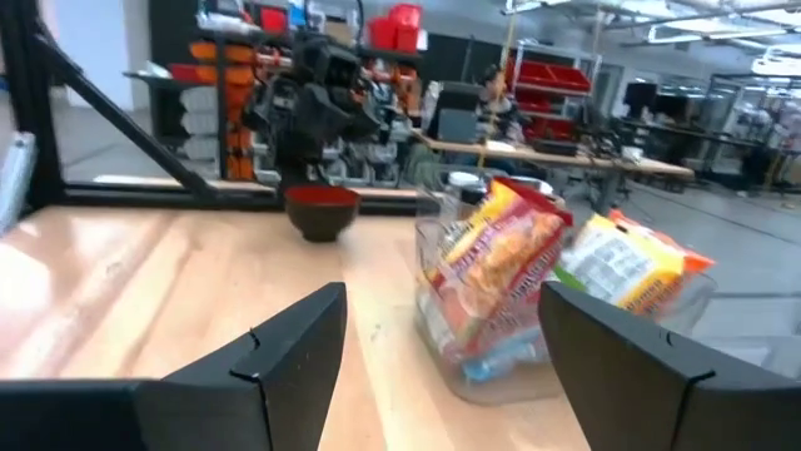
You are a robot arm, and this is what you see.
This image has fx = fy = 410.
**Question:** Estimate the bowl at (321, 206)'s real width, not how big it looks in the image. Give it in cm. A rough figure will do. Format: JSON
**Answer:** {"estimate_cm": 10}

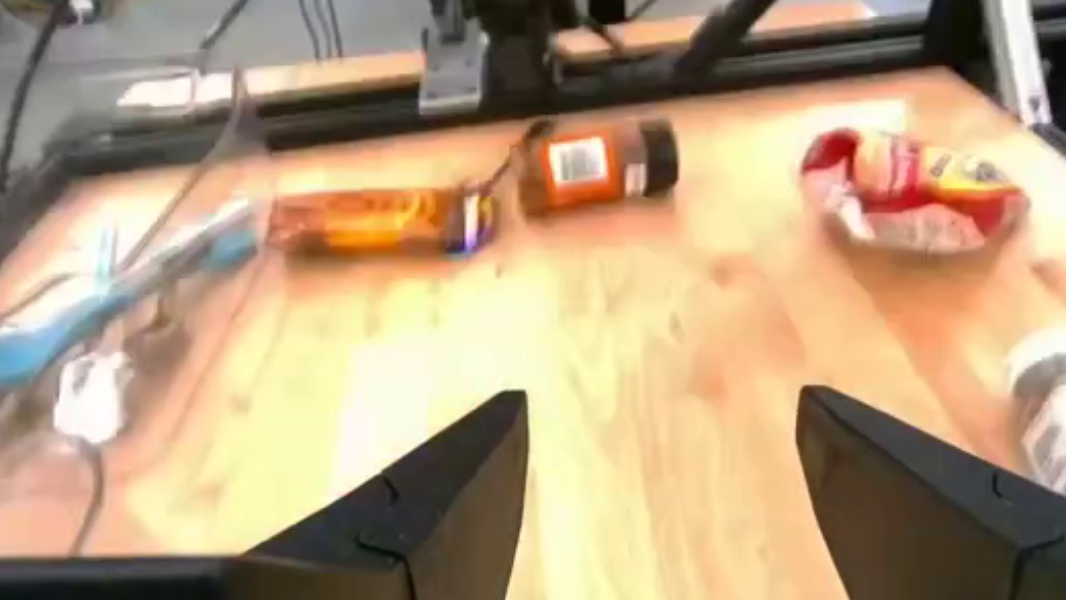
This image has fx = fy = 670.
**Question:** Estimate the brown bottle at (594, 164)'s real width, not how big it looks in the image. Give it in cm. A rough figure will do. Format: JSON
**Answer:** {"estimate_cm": 5}

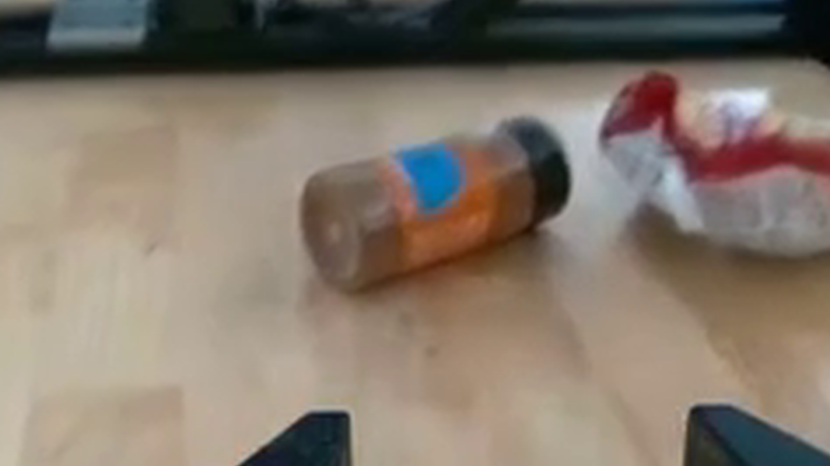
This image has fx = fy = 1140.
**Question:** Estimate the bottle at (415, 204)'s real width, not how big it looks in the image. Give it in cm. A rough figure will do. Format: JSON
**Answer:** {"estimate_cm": 4}

